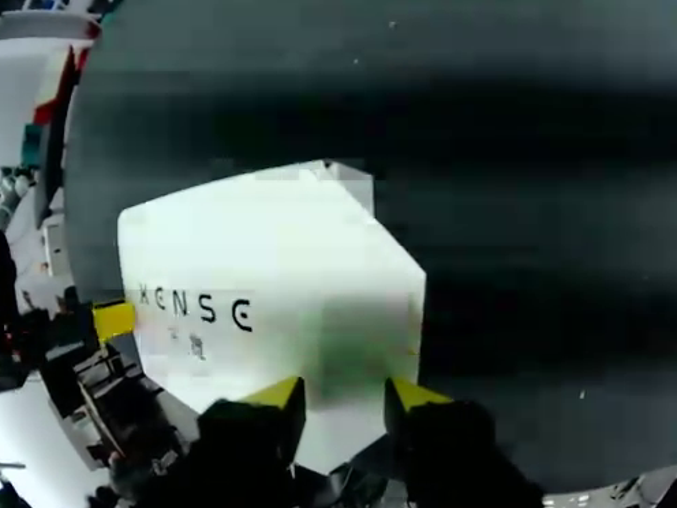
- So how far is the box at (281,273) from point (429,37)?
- 0.136 metres.
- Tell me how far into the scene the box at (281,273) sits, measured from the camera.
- 0.118 metres.
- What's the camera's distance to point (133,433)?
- 1.689 metres.
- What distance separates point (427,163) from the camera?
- 0.122 metres.
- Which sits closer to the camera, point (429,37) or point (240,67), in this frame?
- Point (429,37).
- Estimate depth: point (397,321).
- 0.101 metres.
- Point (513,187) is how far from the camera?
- 0.106 metres.
